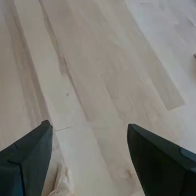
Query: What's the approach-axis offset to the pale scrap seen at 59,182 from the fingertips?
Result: I'd say 1.8 in.
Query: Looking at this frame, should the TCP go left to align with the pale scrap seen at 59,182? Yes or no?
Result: yes
